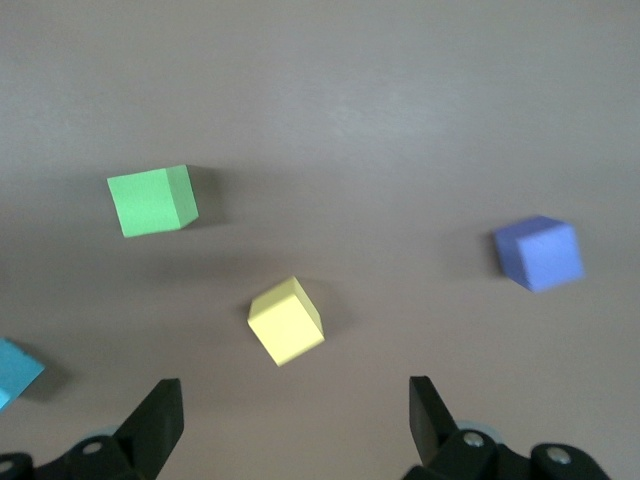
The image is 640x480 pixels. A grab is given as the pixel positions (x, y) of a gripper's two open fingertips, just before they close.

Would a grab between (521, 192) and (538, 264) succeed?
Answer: No

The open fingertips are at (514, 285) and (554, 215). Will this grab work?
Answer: Yes

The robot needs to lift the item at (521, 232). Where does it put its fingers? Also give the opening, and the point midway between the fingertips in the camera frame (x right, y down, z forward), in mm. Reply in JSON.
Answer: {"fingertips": [[520, 287], [553, 215]], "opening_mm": 90, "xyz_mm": [245, 12, 440]}

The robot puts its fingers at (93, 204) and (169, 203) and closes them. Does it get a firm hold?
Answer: No

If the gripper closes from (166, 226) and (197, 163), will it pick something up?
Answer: No

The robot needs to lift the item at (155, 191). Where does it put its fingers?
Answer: [[149, 239], [153, 160]]

